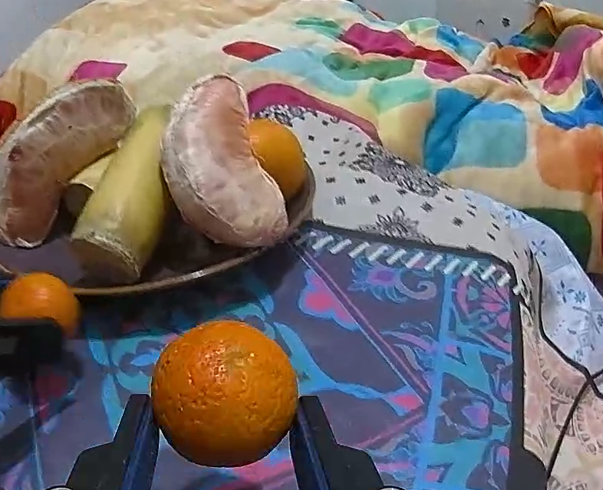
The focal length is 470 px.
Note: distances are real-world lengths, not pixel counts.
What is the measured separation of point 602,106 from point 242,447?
67.5 cm

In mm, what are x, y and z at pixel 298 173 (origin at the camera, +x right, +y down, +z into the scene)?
(-1, -38, 250)

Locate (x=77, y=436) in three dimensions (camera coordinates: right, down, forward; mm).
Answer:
(-82, 71, 151)

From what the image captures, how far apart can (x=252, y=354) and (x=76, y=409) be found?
0.10 metres

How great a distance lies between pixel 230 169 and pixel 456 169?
33.5cm

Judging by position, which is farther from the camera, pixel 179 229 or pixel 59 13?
pixel 59 13

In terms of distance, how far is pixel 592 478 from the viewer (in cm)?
28.9

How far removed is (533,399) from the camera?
18.1 centimetres

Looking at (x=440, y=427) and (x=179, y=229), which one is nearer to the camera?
(x=440, y=427)

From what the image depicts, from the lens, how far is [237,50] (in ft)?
2.04

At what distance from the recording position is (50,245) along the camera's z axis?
0.24 m

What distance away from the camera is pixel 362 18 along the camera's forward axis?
36.83 inches

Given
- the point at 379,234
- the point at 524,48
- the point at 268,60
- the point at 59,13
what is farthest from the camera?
the point at 59,13

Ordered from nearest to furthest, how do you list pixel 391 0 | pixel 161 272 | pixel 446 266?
pixel 161 272, pixel 446 266, pixel 391 0

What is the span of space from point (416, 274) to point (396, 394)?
76 mm

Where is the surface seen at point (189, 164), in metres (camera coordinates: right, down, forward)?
(-0.049, -0.036, 0.204)

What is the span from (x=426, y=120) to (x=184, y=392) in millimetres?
467

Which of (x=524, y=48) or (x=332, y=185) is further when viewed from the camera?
(x=524, y=48)

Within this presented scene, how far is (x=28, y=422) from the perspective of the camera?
0.15 meters

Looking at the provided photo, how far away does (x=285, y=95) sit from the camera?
1.502 feet

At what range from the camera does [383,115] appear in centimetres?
50.7

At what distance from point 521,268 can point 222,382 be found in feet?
0.71

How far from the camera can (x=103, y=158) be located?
25.4cm
